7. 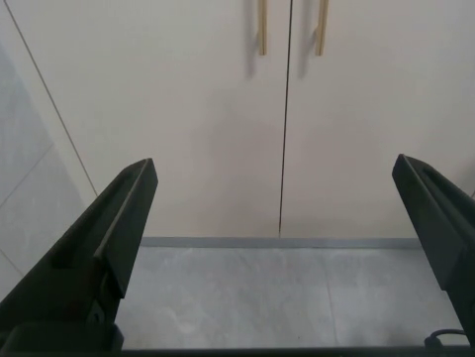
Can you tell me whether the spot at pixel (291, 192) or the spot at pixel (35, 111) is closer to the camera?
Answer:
spot at pixel (35, 111)
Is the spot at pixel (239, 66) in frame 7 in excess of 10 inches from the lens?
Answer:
yes
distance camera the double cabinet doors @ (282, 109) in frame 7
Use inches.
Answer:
22.6
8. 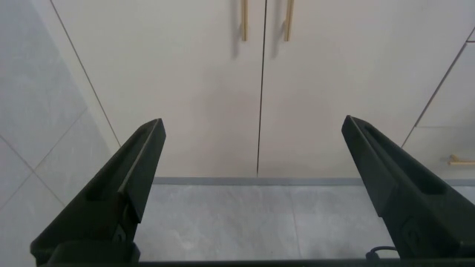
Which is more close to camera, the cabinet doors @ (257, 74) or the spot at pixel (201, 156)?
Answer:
cabinet doors @ (257, 74)
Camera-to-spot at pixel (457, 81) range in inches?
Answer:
21.8
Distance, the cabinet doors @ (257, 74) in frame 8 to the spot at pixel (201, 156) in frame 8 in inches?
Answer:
12.7
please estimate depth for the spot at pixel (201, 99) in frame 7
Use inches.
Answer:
22.5
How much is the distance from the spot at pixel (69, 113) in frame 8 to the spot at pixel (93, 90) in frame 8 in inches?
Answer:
3.1
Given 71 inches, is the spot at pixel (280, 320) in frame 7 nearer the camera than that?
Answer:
yes
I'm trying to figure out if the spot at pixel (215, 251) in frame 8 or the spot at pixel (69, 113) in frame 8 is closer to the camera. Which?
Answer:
spot at pixel (69, 113) in frame 8
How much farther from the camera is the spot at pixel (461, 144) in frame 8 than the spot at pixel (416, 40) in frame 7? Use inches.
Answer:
8.6
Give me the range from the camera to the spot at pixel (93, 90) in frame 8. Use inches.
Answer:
23.5
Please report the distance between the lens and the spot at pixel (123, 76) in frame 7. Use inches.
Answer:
21.7
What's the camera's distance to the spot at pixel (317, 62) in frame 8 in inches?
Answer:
21.2
